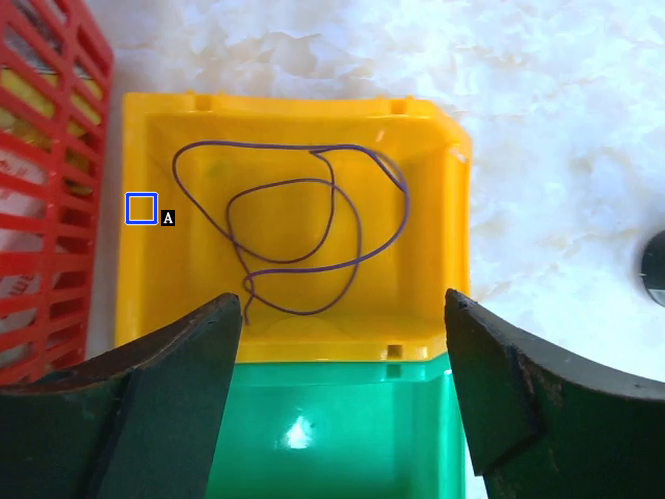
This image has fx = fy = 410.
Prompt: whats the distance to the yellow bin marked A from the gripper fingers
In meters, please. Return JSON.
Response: {"estimate_m": 0.098}

